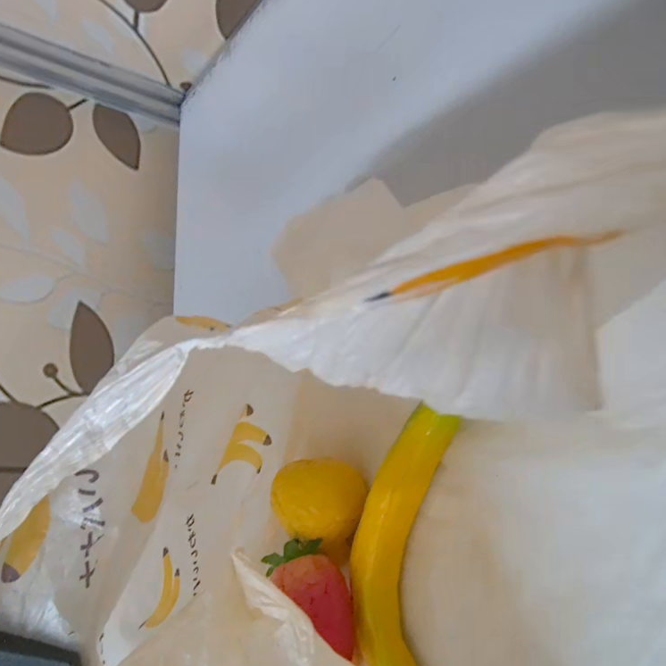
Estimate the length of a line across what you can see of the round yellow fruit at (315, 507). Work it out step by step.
Physical size ≈ 5.4 cm
Opposite edges: (308, 539), (327, 458)
Size in pixels = √((327 − 308)² + (539 − 458)²) = 83 px
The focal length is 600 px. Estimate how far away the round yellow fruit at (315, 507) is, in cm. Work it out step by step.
Depth = focal length × physical size / size in pixels = 600 × 5.4 / 83 = 39.0 cm
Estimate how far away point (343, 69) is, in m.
0.478
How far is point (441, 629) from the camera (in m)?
0.355
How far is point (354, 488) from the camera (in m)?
0.405
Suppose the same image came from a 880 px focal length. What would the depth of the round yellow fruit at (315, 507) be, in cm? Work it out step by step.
Depth = focal length × physical size / size in pixels = 880 × 5.4 / 83 = 57.3 cm
